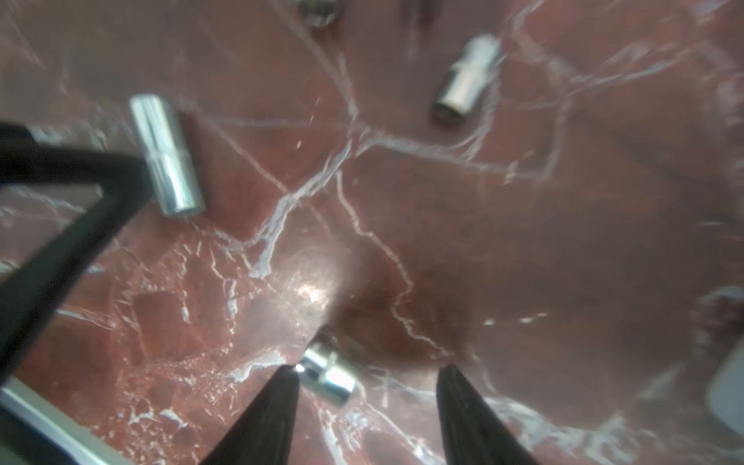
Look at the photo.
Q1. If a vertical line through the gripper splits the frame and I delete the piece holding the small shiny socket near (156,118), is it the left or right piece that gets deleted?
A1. Left.

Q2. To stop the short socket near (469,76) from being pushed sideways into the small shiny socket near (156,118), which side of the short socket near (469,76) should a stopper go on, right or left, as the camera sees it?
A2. Left.

